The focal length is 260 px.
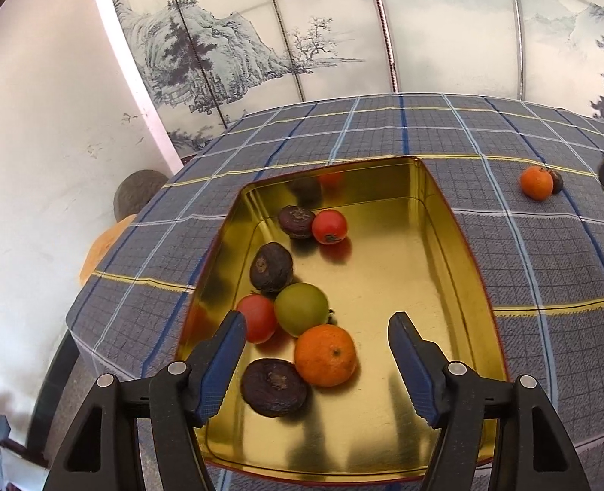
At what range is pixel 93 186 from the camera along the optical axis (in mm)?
1165

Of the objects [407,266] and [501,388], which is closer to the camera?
[501,388]

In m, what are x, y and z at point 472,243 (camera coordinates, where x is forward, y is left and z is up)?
(0.192, -0.145, 0.001)

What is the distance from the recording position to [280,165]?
1.250ft

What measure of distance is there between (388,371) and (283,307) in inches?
3.12

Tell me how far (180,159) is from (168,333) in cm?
175.4

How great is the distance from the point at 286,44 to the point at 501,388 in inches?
51.42

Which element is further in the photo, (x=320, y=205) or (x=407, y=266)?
(x=320, y=205)

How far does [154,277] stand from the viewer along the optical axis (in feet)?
0.904

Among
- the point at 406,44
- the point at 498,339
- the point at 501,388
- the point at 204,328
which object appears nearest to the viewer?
the point at 501,388

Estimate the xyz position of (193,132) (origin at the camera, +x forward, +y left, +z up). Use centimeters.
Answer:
(145.7, 69.0, 70.3)

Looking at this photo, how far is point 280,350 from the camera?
6.97 inches

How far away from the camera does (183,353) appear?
141 millimetres

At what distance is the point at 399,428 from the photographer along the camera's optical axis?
0.389 feet

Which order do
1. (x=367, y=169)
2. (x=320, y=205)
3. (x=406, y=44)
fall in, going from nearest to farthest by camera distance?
(x=367, y=169) < (x=320, y=205) < (x=406, y=44)

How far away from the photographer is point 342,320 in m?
0.182

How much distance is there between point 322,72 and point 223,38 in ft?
1.822

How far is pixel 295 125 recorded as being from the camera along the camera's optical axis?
50.2 cm

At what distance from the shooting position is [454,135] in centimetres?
32.8

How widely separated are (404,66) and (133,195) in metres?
1.553

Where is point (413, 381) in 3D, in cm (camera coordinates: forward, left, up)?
(7.7, -3.8, -4.8)

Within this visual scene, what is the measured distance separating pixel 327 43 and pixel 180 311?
1074 millimetres

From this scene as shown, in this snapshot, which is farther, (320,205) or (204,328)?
(320,205)
